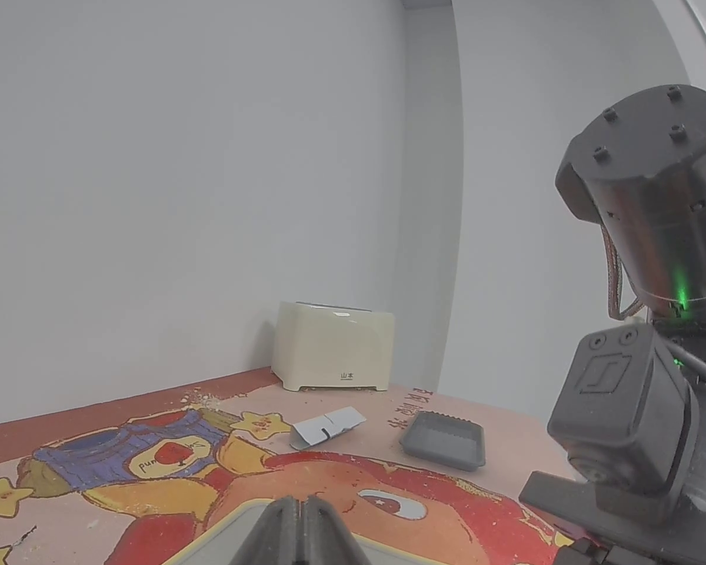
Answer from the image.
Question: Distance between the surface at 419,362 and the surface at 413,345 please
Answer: Around 3.3 inches

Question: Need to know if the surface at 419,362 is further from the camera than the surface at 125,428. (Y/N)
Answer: Y

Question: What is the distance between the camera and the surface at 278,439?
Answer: Around 12.8 inches

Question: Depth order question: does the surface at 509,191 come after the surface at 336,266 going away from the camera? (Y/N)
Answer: Y

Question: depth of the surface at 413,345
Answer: Around 58.5 inches

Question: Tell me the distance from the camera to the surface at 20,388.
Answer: Around 7.9 inches

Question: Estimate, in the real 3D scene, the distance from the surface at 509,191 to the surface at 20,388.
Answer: Around 63.5 inches

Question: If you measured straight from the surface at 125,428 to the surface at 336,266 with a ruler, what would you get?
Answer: Around 29.7 inches

